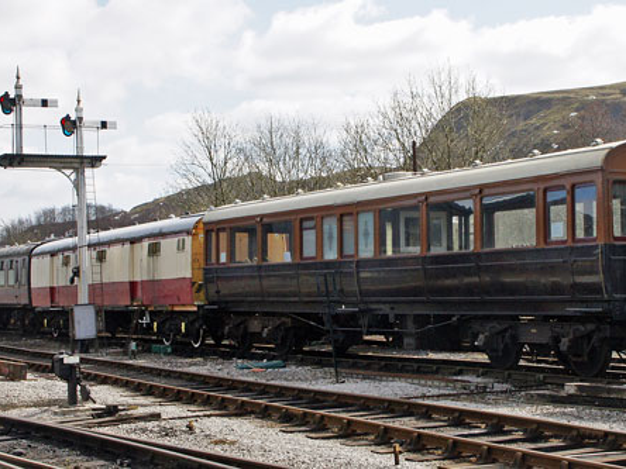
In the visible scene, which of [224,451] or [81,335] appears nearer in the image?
[224,451]

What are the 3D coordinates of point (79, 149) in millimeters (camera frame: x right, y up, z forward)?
(-5593, 2030, 23714)

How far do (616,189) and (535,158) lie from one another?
166 centimetres

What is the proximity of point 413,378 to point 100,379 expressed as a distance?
18.9ft

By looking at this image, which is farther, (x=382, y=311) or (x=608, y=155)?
(x=382, y=311)

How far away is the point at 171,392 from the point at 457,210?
17.8 feet

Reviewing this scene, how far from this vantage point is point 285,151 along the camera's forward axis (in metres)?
55.7

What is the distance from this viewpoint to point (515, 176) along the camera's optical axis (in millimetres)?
15003

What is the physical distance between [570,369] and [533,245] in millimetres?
2336

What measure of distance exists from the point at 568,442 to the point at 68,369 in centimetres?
753

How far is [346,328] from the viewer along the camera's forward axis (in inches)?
743

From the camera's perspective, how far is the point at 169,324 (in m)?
25.8

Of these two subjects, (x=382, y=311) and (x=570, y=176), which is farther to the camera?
(x=382, y=311)

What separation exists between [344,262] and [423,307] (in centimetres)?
228

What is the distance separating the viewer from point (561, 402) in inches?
492

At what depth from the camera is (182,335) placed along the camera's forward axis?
82.8ft

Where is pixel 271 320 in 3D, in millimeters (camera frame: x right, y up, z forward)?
(-905, -1877, 21398)

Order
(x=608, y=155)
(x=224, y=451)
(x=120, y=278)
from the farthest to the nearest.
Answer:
(x=120, y=278)
(x=608, y=155)
(x=224, y=451)

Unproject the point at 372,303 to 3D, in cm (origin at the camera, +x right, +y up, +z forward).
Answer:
(112, -129, 1822)

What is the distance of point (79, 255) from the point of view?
2378 centimetres

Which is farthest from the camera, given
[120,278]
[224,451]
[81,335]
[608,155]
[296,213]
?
[120,278]

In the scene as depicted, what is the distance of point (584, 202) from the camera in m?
13.9

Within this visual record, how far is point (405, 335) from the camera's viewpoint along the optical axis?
17790mm
